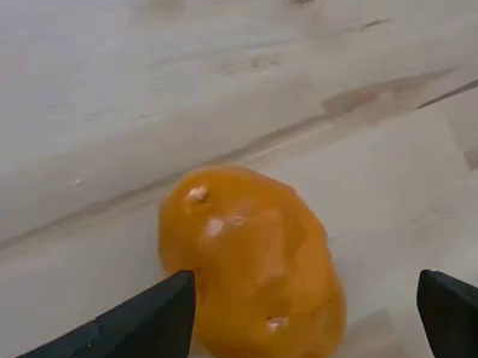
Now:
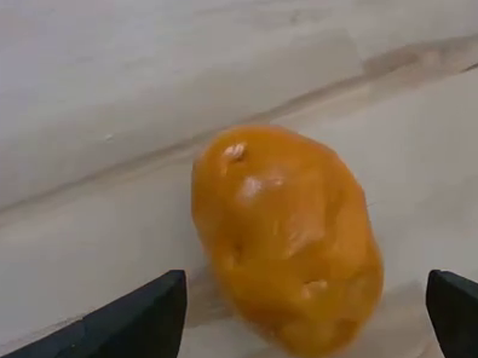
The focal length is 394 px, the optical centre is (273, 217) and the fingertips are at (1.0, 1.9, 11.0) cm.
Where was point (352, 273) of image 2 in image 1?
[314, 308]
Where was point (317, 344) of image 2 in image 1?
out of view
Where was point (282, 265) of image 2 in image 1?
[245, 302]
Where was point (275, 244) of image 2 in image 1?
[237, 282]
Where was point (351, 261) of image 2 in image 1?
[312, 296]
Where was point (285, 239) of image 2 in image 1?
[247, 277]
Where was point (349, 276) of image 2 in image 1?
[310, 310]
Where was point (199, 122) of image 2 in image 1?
[166, 165]
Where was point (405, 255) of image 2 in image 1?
[369, 285]
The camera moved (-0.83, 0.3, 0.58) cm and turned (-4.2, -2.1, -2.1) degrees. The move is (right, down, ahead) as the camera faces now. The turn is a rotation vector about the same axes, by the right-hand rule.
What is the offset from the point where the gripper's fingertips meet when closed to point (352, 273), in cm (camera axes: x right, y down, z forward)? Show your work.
Match in image 1: (314, 308)
Lens distortion: small
Without the rotation = (314, 308) rotated by (4.2, 2.1, 2.1) degrees = (325, 280)
Shift in x = 325 - 352 = -27 px
Pixels from centre = 325 - 273 = 52 px
Depth = (focal length × move right - pixels from centre × move ahead) / shift = (394 × (-0.83) - 52 × 0.58) / (-27) = (-327.02 - 30.16) / (-27) = -357.18 / (-27) = 13.2 cm
Right of the camera = (x - centre x) × depth / focal length = (352 - 273) × 13.2 / 394 = 2.6 cm
Down from the camera = (y - centre y) × depth / focal length = (273 - 217) × 13.2 / 394 = 1.9 cm
Offset = (right, down, depth) - fingertips = (2.6, 1.9, 13.2) - (1.0, 1.9, 11.0) = (1.6, 0.0, 2.2) cm
Between the fingers? no
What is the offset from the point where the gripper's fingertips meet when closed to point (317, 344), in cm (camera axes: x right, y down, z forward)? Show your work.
Match in image 1: out of view, so can't triangulate
Depth ≈ 13.2 cm
Right of the camera = (x - centre x) × depth / focal length = (317 - 273) × 13.2 / 394 = 1.5 cm
Down from the camera = (y - centre y) × depth / focal length = (344 - 217) × 13.2 / 394 = 4.3 cm
Offset = (right, down, depth) - fingertips = (1.5, 4.3, 13.2) - (1.0, 1.9, 11.0) = (0.5, 2.4, 2.2) cm
Between the fingers? no
